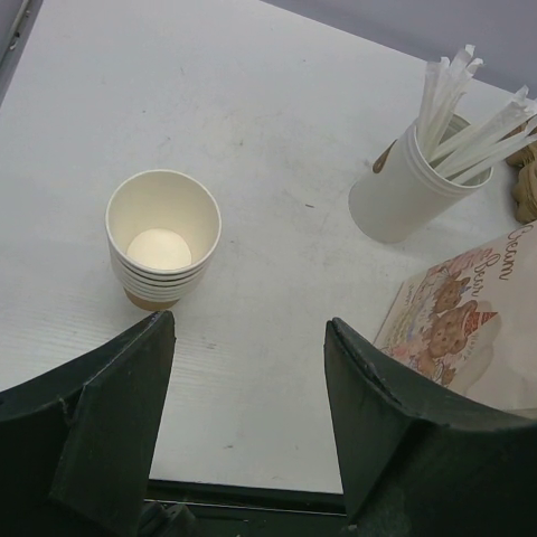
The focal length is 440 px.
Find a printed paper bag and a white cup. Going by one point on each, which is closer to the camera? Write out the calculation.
Printed paper bag: pixel (492, 323), depth ≈ 34.9 cm
White cup: pixel (395, 200), depth ≈ 53.1 cm
Depths: 34.9 < 53.1
Closer: printed paper bag
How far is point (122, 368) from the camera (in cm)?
9.8
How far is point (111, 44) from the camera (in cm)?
58.0
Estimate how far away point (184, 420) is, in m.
0.45
